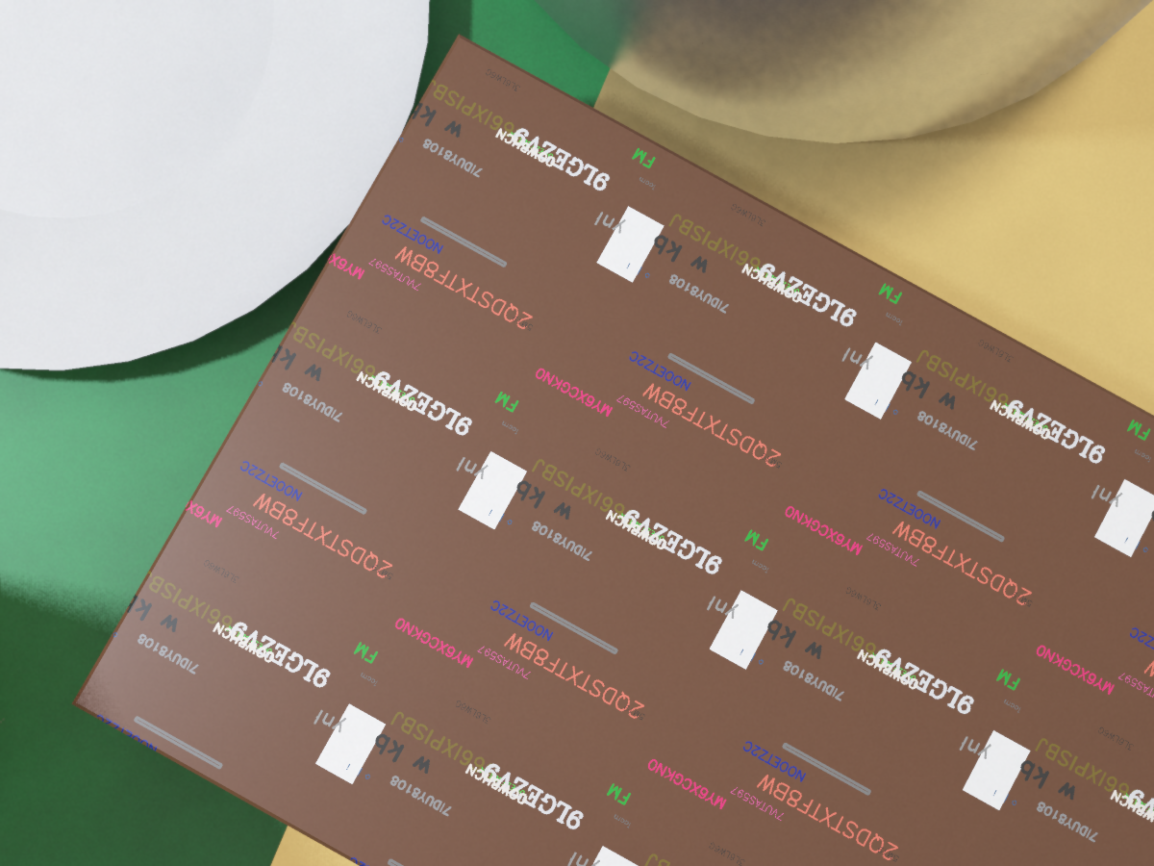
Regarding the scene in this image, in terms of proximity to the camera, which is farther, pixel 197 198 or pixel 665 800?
pixel 197 198

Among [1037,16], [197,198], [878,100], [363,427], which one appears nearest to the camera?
[1037,16]

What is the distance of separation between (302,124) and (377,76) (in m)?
0.021

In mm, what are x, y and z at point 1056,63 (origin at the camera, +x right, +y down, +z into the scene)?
(108, -83, 419)

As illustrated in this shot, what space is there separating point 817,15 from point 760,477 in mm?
94

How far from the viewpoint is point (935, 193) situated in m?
0.452

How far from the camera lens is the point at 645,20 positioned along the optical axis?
0.399 meters

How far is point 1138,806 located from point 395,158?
0.203m

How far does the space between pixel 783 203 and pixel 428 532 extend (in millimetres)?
131

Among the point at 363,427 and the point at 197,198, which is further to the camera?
the point at 197,198

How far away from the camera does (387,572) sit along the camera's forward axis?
379 mm

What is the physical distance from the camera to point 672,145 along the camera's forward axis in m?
0.451

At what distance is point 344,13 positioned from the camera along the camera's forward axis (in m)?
0.441

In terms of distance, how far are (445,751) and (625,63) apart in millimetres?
170

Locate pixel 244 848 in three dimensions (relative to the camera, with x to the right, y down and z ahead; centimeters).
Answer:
(-7.8, 9.7, 43.3)

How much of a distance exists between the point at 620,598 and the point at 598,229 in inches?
3.03

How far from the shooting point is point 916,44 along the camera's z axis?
0.367 m

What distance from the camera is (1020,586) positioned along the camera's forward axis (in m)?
0.382

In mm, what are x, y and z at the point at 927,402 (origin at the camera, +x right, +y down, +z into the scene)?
(73, -6, 385)

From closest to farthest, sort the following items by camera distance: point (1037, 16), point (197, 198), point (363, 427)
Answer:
point (1037, 16), point (363, 427), point (197, 198)

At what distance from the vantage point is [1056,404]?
0.386 metres

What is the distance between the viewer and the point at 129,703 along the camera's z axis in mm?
375
